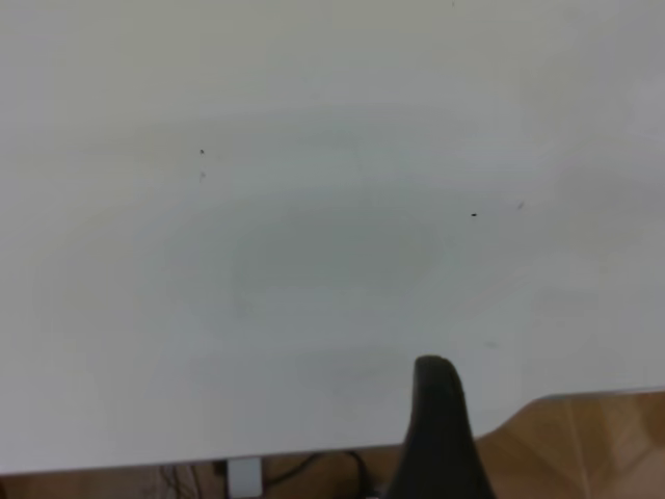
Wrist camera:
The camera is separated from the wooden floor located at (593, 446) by 49.3 in.
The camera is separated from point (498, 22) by 20.6 in.
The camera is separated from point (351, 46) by 20.5 in.
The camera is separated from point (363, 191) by 18.7 in.
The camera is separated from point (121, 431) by 16.4 in.
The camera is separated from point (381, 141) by 19.2 in.
